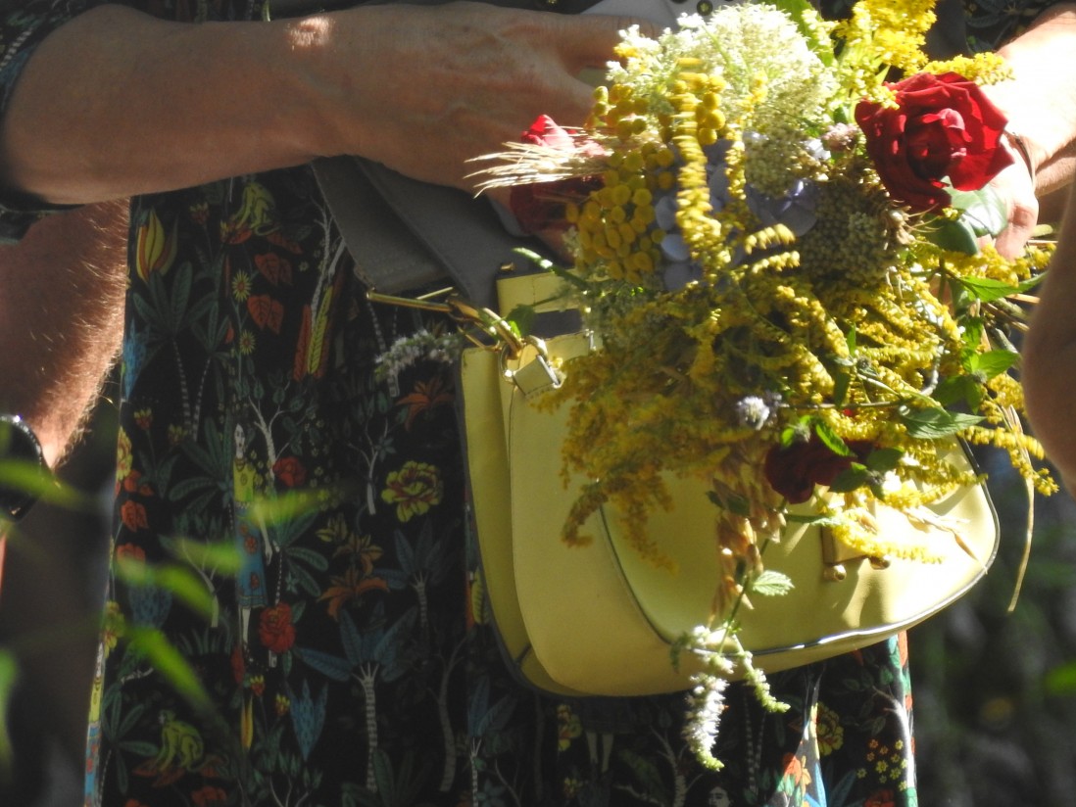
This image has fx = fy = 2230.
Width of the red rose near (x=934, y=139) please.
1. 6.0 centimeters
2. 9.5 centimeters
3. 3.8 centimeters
1

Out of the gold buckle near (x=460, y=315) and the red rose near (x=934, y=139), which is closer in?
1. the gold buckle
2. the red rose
2

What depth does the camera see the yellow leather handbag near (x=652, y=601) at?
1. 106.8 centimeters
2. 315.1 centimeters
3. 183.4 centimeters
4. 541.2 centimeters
1

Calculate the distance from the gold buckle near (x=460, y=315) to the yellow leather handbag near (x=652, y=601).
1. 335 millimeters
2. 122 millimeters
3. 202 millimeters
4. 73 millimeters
3

